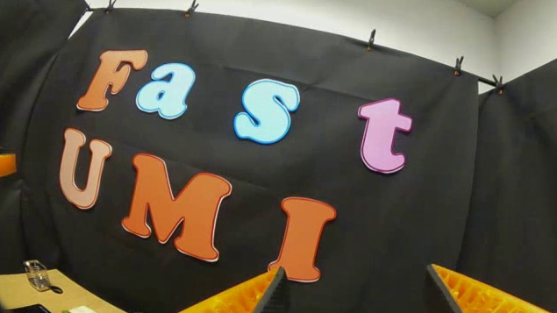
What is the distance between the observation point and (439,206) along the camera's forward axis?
0.736 metres

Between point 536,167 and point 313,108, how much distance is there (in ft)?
2.374

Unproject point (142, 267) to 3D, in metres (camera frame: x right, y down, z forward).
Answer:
(-0.491, 0.416, 0.812)

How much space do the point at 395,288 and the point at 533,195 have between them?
1.677 ft

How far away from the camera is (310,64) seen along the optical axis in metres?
0.959

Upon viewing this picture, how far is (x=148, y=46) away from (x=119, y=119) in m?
0.443

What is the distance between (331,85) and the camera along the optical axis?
2.989 ft

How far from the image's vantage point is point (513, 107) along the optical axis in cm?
70.7

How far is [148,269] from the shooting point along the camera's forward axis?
31.83 inches

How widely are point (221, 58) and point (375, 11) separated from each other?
1336 millimetres

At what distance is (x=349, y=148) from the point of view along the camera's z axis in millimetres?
828

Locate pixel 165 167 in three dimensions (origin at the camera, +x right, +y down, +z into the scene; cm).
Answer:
(-37.1, 4.3, 86.2)

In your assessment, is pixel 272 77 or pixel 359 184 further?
pixel 272 77

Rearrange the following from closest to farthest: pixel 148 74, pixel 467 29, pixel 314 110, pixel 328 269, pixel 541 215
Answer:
1. pixel 541 215
2. pixel 328 269
3. pixel 314 110
4. pixel 148 74
5. pixel 467 29

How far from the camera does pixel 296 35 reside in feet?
3.414

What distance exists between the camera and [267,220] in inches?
31.81

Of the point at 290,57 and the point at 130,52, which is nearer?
the point at 290,57

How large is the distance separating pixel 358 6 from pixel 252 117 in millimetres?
1468

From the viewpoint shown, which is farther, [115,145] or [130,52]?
[130,52]

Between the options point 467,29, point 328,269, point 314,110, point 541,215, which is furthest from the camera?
point 467,29

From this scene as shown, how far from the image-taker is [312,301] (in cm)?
75.3

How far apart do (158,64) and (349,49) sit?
0.785 metres

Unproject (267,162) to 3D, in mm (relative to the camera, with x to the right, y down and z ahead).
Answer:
(-35, 21, 835)
